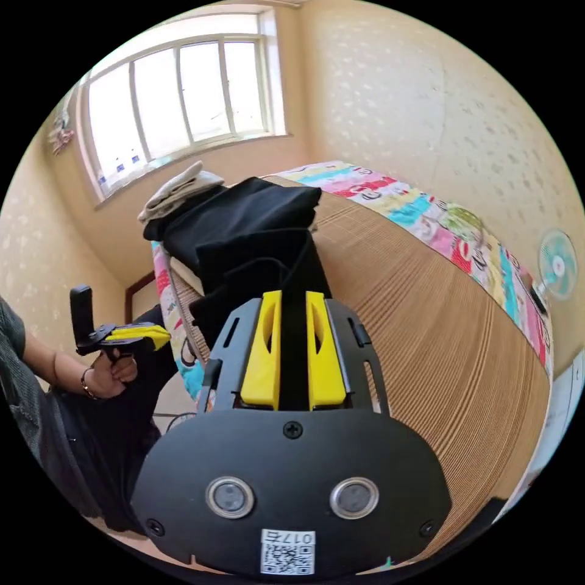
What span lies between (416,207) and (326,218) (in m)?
0.72

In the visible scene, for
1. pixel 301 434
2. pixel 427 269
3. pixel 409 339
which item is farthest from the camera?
pixel 427 269

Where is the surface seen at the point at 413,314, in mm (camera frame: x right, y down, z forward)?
(361, 43, 429)

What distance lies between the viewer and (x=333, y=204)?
81.8 cm

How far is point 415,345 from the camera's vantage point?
1.224ft

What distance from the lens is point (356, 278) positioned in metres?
0.52

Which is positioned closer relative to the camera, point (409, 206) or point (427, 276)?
point (427, 276)

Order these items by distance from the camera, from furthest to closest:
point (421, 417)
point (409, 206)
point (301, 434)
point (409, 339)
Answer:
point (409, 206), point (409, 339), point (421, 417), point (301, 434)

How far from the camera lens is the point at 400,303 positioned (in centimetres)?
45.2

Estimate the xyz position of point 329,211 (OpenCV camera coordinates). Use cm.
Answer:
(18.8, -43.3, 76.8)

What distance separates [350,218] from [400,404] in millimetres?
758

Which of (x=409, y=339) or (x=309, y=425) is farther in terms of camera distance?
(x=409, y=339)

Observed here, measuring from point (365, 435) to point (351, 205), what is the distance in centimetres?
99.3

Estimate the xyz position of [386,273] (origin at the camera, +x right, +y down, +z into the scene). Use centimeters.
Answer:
(32.0, -8.7, 52.3)

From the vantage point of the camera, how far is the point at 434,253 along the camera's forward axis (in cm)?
59.3

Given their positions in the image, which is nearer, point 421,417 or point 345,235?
point 421,417

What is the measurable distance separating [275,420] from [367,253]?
0.64 m

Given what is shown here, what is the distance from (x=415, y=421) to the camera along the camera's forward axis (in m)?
0.26

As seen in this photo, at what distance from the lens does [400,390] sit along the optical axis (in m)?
0.31

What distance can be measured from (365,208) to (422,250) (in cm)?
38.0

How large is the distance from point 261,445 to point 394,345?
1.445 ft

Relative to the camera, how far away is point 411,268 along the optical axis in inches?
21.18

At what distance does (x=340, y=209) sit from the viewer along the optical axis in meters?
0.78
